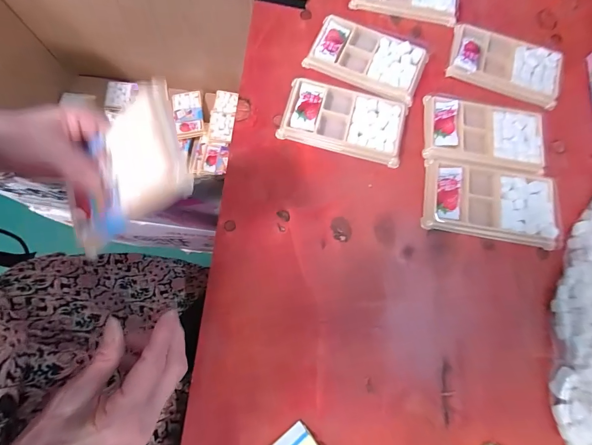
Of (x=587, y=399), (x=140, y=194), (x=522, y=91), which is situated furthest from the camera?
(x=522, y=91)

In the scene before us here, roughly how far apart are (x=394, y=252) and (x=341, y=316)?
8.5 cm

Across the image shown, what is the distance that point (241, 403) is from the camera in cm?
26.5

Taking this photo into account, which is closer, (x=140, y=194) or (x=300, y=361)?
(x=140, y=194)

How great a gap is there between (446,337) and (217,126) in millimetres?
630

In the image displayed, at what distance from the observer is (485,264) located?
0.312 metres

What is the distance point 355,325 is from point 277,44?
341 mm

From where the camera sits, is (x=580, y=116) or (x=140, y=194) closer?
(x=140, y=194)

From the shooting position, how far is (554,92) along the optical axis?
0.365 m

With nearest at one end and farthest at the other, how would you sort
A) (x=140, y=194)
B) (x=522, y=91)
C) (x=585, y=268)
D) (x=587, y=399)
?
(x=140, y=194) → (x=587, y=399) → (x=585, y=268) → (x=522, y=91)

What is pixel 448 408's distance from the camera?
0.275 m

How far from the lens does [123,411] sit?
7.66 inches

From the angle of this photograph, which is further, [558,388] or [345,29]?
[345,29]

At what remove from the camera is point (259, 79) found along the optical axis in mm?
365

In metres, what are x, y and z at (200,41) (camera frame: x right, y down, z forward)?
(-0.218, -0.412, 0.695)

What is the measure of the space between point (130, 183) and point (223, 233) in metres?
0.114

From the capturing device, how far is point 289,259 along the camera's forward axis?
306 mm

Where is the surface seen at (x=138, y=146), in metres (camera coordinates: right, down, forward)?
(-0.109, -0.053, 0.211)

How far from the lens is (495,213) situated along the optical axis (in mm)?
320

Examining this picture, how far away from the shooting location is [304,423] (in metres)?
0.267

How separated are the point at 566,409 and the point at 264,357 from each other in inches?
10.68

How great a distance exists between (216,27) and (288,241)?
57.4 cm

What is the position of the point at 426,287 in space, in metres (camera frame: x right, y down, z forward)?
(0.130, 0.064, 0.303)
